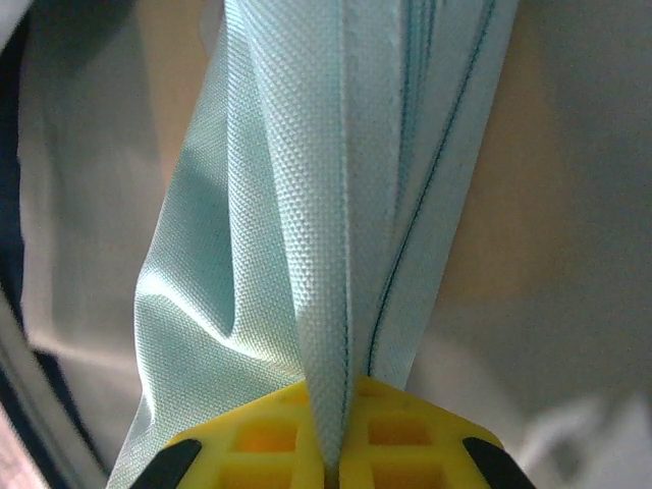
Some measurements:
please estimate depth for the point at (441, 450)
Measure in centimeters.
It's about 6.0 centimetres away.
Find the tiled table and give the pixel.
I can't find the tiled table in this picture.
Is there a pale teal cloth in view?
Yes
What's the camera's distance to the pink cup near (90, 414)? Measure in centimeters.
I can't tell, because I don't see any pink cup.
